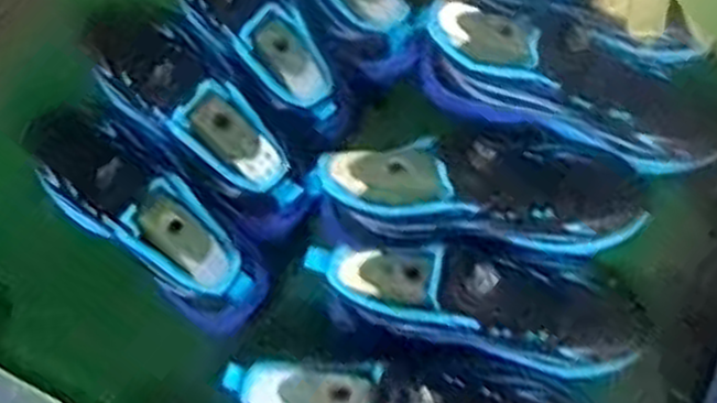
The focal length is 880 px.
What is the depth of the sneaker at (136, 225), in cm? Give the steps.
Edges: (32, 121), (258, 308)
Real size across the line of sight ≈ 24.1 cm
Apparent size = √((258 − 32)² + (308 − 121)²) = 293 px
Depth = focal length × real size / apparent size = 880 × 24.1 / 293 = 72.4 cm
